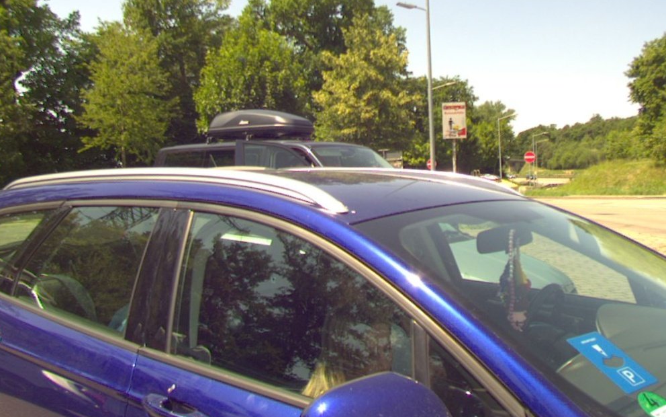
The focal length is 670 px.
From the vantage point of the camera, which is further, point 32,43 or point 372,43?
point 32,43

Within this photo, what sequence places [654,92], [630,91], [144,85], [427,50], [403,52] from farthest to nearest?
[630,91]
[654,92]
[144,85]
[427,50]
[403,52]

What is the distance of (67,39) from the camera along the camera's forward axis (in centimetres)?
4193

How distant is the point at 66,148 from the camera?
37751 mm

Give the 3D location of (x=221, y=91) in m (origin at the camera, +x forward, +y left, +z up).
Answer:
(34.50, 5.78, 5.94)

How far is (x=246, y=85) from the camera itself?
3419 centimetres

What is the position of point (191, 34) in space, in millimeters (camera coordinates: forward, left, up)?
(47582, 10207, 12160)

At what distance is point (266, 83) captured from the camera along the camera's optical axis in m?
34.2

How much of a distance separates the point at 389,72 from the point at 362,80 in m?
1.92

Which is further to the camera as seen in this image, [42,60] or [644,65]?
[644,65]

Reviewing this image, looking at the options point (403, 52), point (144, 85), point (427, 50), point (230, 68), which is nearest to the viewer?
point (403, 52)

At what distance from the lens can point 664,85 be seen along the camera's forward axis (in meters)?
47.3

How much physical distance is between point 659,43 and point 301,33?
34276 mm

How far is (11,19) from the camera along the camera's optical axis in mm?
34268

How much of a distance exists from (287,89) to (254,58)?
2.38 meters

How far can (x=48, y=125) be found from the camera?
40.4m

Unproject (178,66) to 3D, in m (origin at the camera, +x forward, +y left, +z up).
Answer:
(45.30, 10.59, 9.48)

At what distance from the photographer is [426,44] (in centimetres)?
2691

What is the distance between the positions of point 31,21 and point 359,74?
2205 centimetres

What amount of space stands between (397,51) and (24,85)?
84.7 feet

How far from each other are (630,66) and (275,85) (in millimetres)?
29180

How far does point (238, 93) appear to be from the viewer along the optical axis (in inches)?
1326

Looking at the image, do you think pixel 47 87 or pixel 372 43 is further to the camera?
pixel 47 87
